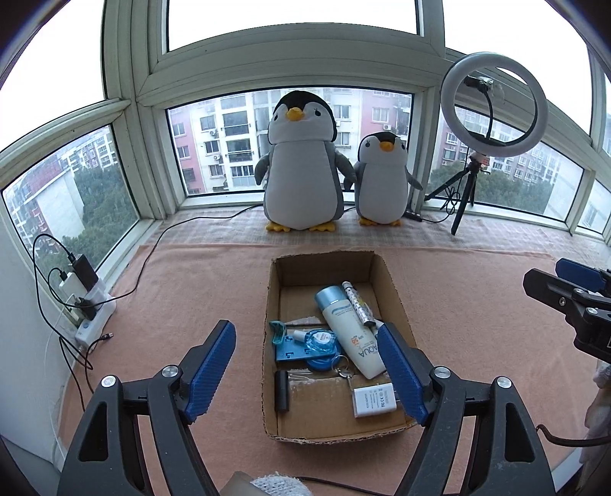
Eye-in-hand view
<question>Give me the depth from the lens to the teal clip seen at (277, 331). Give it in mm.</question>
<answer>About 302 millimeters.</answer>
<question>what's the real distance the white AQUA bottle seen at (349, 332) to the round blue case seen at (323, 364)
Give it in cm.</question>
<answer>About 5 centimeters.</answer>
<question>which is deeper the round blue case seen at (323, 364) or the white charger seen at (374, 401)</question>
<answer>The round blue case.</answer>
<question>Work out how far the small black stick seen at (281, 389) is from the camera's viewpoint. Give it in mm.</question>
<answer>About 249 millimeters.</answer>
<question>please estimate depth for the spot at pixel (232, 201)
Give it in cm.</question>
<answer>About 61 centimeters.</answer>
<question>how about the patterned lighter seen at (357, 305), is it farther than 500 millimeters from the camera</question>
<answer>No.</answer>
